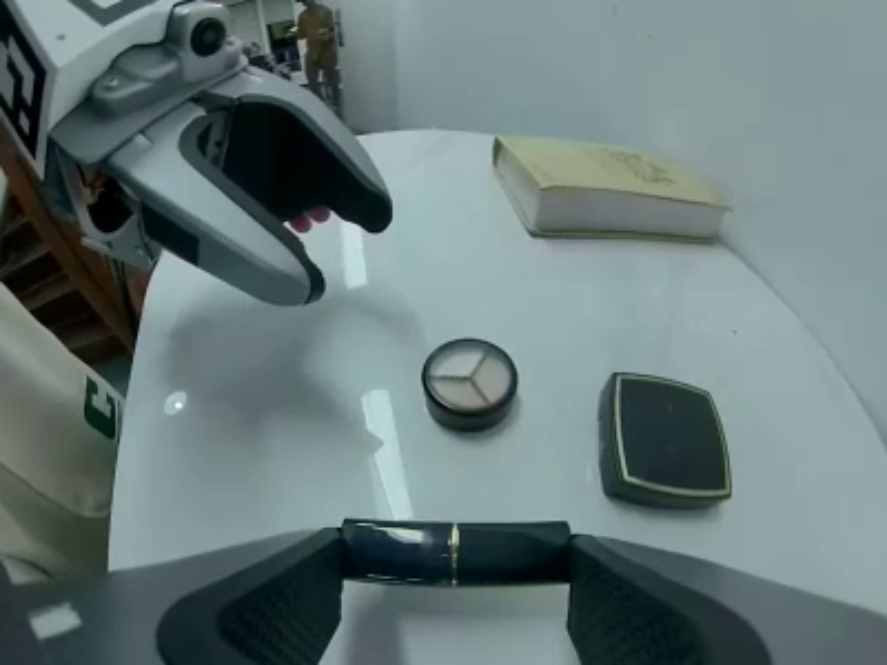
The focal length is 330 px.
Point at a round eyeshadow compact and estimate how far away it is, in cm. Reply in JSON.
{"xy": [471, 382], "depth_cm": 16.8}
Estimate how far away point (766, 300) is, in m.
0.250
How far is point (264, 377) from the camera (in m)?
0.187
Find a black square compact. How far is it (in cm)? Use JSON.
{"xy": [666, 435], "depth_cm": 15.2}
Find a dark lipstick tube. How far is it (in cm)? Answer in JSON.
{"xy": [455, 550], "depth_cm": 9.7}
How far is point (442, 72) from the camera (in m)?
1.030
